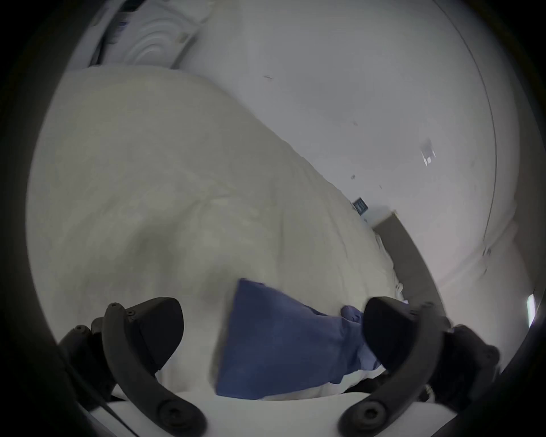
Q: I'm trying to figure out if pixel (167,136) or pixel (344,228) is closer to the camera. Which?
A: pixel (167,136)
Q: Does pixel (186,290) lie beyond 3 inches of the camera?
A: yes
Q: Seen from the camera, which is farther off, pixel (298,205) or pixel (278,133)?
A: pixel (278,133)
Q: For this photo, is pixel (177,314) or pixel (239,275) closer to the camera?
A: pixel (177,314)
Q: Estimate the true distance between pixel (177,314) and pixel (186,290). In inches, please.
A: 3.0 inches
